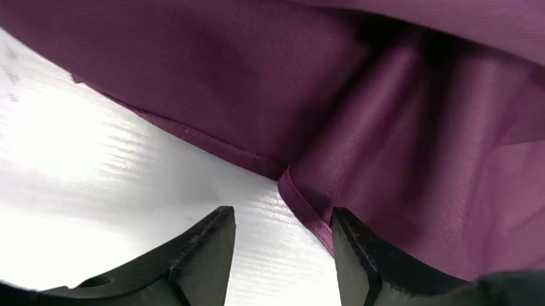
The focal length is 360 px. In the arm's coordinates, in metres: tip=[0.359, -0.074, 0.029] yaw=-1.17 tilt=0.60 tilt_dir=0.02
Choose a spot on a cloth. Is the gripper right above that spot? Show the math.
Cloth: pixel (405, 86)
Spot straight below the gripper: (274, 196)
Gap right in the image ≈ 0.055 m
Gap up in the image ≈ 0.050 m
Image right, in the arm's axes = (cos(yaw), sin(yaw)) = (cos(-1.17), sin(-1.17)) = (0.390, -0.921)
Image up, in the arm's axes = (-sin(yaw), cos(yaw)) = (0.921, 0.390)
Move = gap right · image right + gap up · image up = 0.055 · (0.390, -0.921) + 0.050 · (0.921, 0.390) = (0.068, -0.031) m
Goal = tip + move = (0.359, -0.074) + (0.068, -0.031) = (0.427, -0.105) m
Length of the move = √(0.068² + (-0.031)²) = 0.075 m
Lined up (within 0.02 m)? 0.075 ≥ 0.02, so no
